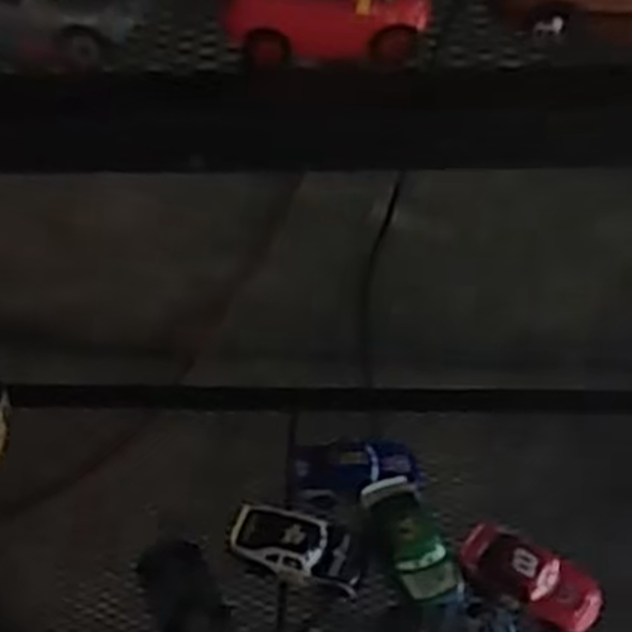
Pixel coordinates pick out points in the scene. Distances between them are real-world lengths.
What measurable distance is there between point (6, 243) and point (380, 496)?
256mm

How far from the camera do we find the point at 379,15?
26.0 centimetres

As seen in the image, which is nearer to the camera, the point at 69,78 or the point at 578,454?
the point at 69,78

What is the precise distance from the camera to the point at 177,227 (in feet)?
1.933

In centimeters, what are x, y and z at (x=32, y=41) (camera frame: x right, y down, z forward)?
(-7.0, -6.7, 26.3)

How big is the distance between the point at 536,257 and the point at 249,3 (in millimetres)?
369

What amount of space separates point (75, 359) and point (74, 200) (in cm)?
12.2

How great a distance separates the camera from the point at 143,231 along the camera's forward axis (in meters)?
0.593

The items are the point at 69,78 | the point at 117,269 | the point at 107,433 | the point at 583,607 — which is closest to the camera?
the point at 69,78

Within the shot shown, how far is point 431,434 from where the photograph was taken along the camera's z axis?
0.707 meters

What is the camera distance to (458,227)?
0.589m

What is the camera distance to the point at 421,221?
591 millimetres

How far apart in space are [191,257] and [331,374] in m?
0.128

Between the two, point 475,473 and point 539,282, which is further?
point 475,473

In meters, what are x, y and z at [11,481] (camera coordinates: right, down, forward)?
(-0.221, 0.120, 0.754)

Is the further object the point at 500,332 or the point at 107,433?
the point at 107,433

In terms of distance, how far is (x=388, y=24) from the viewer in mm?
261

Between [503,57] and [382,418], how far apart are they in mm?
445

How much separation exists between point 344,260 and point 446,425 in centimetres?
15.9

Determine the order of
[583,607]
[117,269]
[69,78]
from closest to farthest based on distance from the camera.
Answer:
[69,78], [583,607], [117,269]

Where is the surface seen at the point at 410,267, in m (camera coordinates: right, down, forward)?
(0.054, -0.027, 0.614)

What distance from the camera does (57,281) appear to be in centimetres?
62.2

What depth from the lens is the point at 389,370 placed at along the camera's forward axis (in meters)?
0.668
